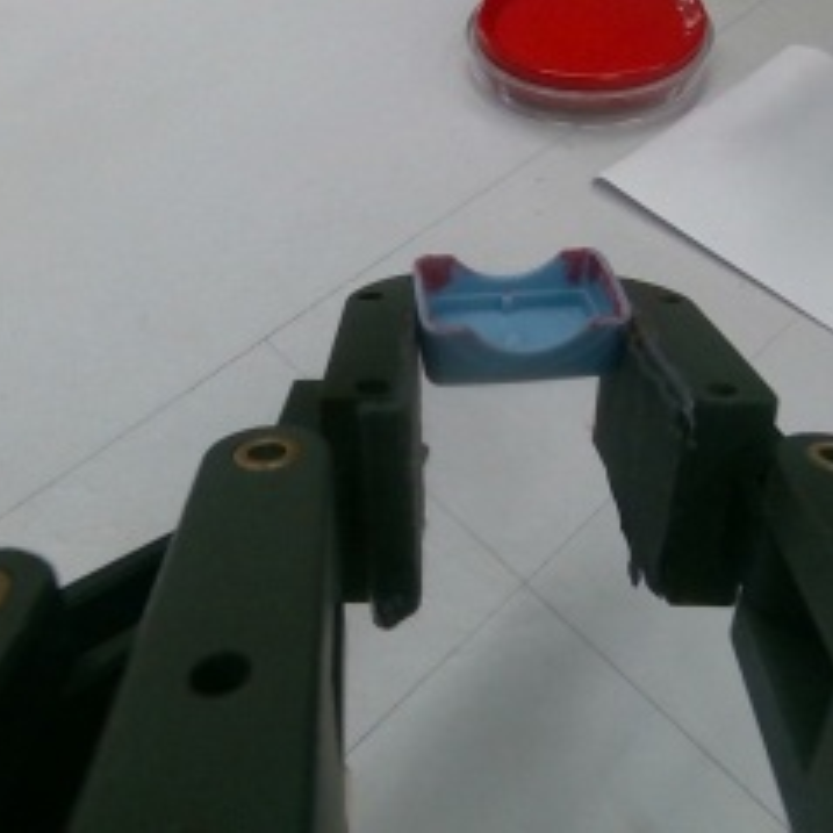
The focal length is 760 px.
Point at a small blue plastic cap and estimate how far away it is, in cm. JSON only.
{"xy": [521, 322], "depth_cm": 8.7}
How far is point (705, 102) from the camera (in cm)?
24.2
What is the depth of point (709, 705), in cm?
13.9
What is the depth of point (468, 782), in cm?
13.3
